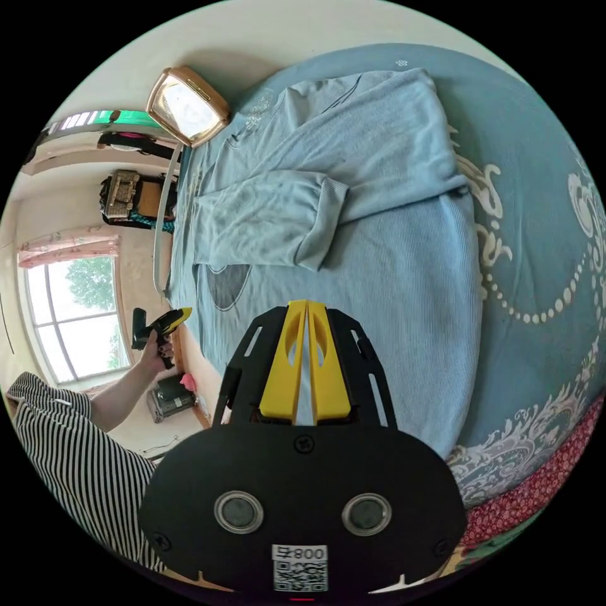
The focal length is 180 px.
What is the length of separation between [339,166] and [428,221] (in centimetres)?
17.2

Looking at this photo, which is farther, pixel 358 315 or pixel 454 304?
pixel 358 315

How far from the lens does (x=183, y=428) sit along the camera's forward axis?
3.31m

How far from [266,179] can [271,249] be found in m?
0.18

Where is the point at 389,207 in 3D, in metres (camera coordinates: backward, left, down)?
(-0.203, -0.116, -0.139)

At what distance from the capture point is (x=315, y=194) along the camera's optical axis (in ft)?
0.89

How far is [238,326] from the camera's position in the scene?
0.46 meters

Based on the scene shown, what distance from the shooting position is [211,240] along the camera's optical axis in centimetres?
51.9

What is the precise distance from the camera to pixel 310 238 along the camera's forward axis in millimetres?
281

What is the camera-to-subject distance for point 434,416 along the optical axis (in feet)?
0.66

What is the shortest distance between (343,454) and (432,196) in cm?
27.2

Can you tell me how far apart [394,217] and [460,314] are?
154 millimetres

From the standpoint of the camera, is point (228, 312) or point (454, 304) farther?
point (228, 312)

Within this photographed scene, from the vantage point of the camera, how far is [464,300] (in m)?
0.17

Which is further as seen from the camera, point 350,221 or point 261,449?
point 350,221

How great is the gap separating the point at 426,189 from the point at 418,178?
0.02 metres

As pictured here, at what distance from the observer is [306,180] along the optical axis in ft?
0.92

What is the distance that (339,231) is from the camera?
0.840ft

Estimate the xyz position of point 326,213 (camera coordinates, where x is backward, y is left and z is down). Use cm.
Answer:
(-26.1, -3.4, -15.4)

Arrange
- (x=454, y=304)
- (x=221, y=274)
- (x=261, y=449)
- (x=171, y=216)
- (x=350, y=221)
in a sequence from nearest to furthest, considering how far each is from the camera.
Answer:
(x=261, y=449) < (x=454, y=304) < (x=350, y=221) < (x=221, y=274) < (x=171, y=216)

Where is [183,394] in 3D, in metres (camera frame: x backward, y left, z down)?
(-3.705, 3.223, 2.274)

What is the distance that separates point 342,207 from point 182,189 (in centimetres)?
113.0

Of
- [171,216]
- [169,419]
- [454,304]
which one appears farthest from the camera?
[169,419]
